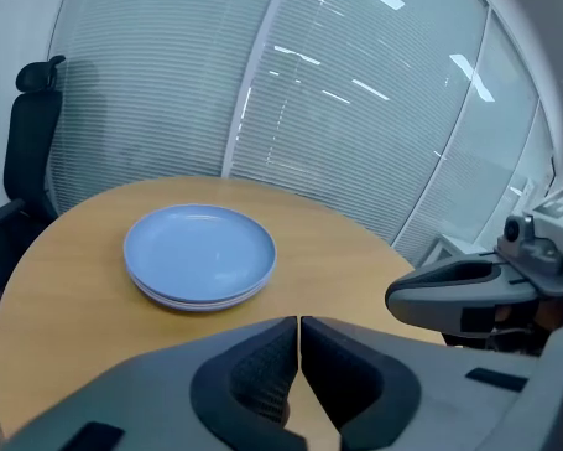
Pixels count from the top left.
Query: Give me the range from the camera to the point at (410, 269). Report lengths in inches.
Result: 20.9 inches
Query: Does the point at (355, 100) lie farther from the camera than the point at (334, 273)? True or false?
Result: True
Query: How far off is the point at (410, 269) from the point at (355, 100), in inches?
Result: 29.3 inches
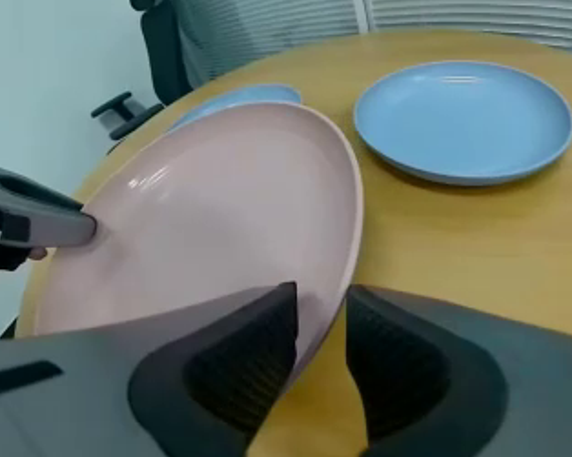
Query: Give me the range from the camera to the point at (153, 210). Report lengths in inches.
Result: 8.8 inches
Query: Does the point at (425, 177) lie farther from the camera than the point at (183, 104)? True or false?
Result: False
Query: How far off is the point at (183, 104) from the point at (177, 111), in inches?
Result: 1.6 inches
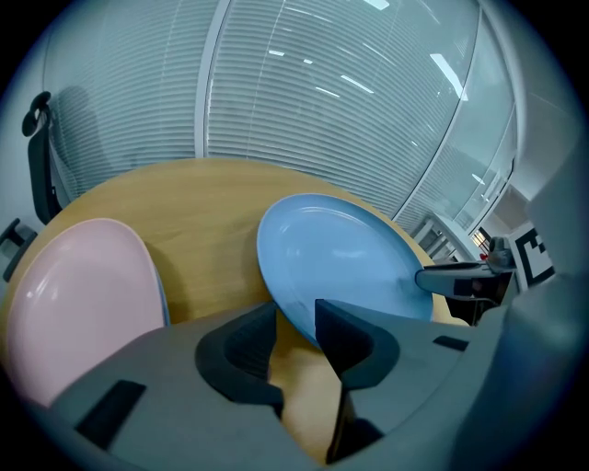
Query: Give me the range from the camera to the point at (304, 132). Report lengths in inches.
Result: 17.4 inches
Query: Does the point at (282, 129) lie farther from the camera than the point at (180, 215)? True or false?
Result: True
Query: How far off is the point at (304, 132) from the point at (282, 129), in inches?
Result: 3.2 inches
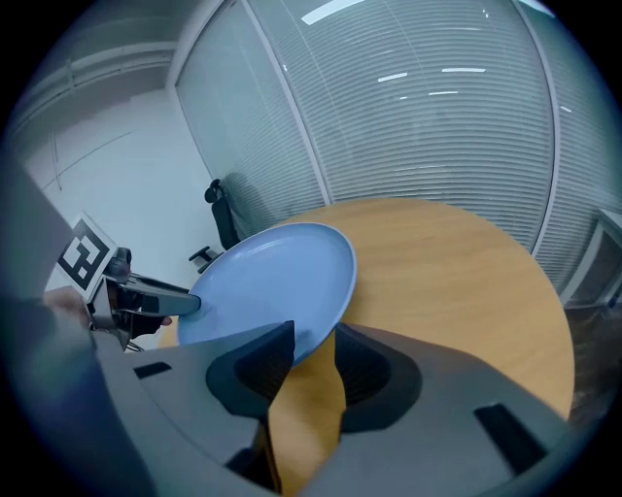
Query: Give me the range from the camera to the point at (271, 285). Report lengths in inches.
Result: 7.2 inches
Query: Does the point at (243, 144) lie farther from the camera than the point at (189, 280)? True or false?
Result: False
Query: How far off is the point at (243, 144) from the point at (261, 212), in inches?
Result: 20.9 inches
